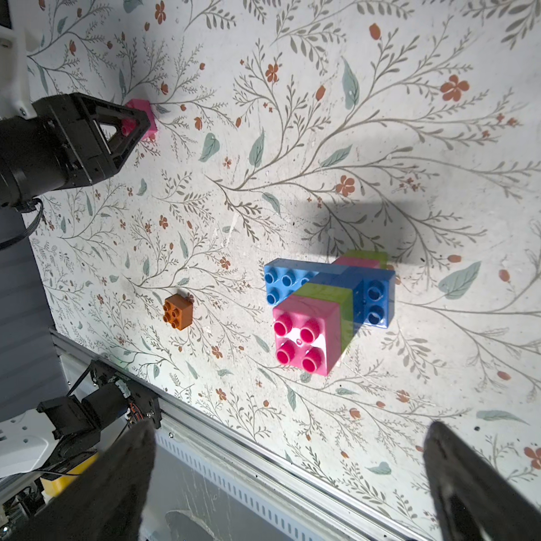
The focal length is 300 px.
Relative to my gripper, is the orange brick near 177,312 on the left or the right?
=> left
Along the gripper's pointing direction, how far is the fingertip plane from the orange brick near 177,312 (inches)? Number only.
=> 9.9
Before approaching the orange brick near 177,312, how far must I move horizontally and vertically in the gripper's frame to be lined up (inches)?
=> left: 5.8, down: 5.2
